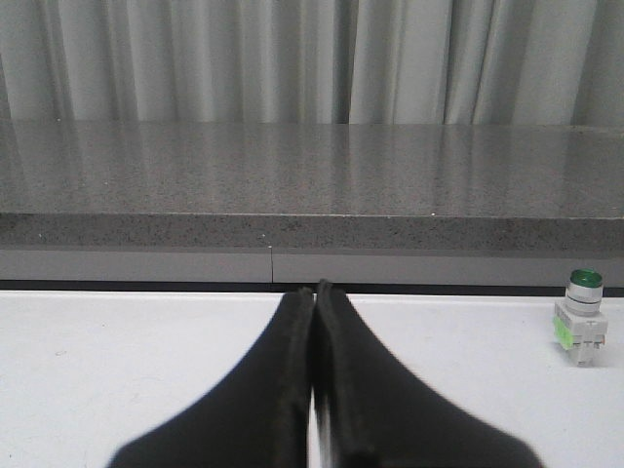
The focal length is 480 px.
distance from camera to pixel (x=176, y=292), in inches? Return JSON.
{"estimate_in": 21.5}

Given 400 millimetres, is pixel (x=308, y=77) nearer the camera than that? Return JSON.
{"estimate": false}

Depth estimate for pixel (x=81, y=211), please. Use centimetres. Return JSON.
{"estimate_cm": 52.1}

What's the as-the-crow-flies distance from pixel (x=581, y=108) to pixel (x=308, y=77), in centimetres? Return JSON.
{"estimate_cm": 63.6}

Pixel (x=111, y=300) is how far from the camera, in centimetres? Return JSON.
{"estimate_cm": 52.7}

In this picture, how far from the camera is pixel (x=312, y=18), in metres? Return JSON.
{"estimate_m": 1.038}

